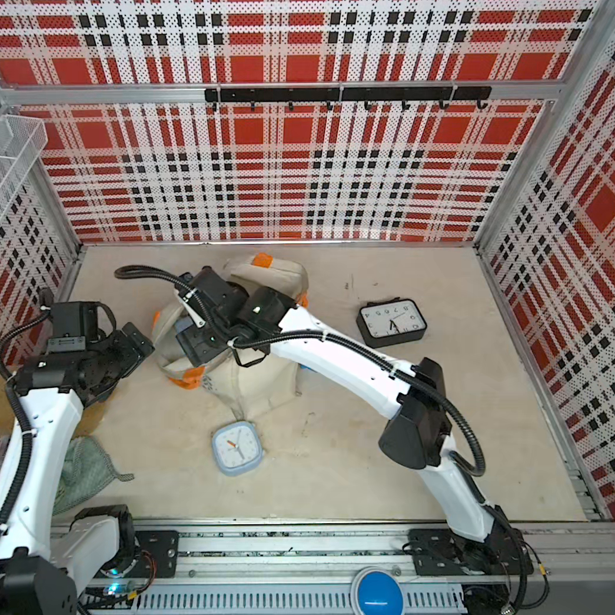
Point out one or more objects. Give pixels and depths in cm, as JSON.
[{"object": "black hook rail", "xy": [366, 94], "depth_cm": 88.6}]
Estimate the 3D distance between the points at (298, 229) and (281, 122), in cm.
35.3
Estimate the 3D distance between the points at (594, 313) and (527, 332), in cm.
22.6
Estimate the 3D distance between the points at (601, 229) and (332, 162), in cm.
57.8
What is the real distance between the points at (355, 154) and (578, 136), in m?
0.461
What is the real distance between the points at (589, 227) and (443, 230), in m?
0.397
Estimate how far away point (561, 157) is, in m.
0.952
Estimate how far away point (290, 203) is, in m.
1.195
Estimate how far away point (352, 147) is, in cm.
104.9
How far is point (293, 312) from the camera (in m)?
0.576
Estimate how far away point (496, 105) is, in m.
0.955
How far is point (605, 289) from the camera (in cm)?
82.9
